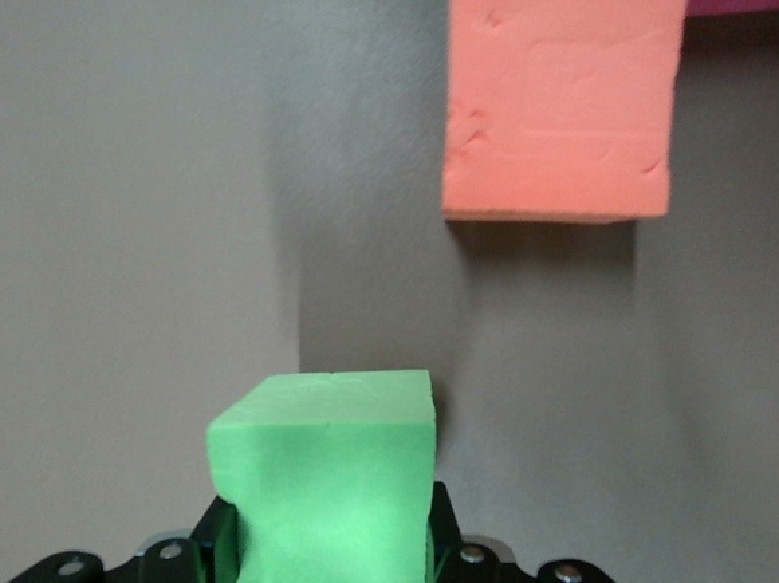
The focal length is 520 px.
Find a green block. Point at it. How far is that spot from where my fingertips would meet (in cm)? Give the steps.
Where the fingertips would meet: pixel (335, 523), depth ≈ 16.4 cm
Green block: pixel (323, 456), depth ≈ 12.8 cm
Forward = object depth - fingertip depth = 12.8 - 16.4 = -3.6 cm
Right of the fingertips ≈ 0.0 cm
Down from the fingertips ≈ -3.1 cm
Straight-line distance = √(forward² + right² + down²) = √((-3.6)² + 0.0² + (-3.1)²) = 4.8 cm
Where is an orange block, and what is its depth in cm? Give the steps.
Position in the image: (561, 103)
Edge pixels: (448, 107), (671, 112)
Span in the image = √((671 - 448)² + (112 - 107)²) = 223 px
True span ≈ 5.7 cm
Distance = focal length · true span / span in the image = 520 · 5.7 / 223 = 13.3 cm
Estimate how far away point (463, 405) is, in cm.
21.0
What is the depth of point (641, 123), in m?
0.135
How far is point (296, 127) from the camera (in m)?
0.203
